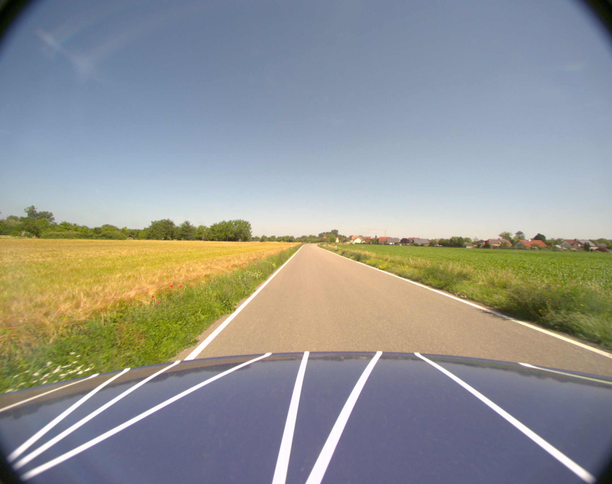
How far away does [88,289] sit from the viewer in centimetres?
661

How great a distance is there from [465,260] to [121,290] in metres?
36.4

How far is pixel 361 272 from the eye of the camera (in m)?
11.4

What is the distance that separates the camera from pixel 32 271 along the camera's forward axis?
1032 centimetres

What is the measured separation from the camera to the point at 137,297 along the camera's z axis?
535cm

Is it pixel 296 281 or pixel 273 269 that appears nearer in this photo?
pixel 296 281

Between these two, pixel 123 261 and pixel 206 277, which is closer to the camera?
pixel 206 277

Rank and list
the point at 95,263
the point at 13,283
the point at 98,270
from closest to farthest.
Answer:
the point at 13,283
the point at 98,270
the point at 95,263

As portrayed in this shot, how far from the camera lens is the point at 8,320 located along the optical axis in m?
3.95

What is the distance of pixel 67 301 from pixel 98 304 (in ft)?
3.16

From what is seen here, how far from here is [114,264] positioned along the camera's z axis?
13174mm

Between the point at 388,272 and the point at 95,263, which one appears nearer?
the point at 388,272

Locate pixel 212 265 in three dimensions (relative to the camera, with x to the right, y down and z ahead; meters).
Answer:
(-5.65, 1.23, 12.87)

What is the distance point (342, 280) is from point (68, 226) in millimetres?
109854

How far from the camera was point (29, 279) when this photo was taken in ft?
26.6

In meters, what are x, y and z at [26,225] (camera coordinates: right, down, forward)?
(-94.04, -6.33, 71.96)

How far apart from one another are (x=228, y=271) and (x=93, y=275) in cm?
616

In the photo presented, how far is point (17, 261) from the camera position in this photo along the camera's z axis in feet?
42.6

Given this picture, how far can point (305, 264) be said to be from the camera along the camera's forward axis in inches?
629

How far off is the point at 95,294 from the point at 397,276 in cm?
1057

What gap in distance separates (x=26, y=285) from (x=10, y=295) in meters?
2.11

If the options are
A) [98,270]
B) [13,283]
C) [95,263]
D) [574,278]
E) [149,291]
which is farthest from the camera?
[574,278]

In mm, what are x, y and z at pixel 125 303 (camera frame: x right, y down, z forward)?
(-3970, 1295, 4705)
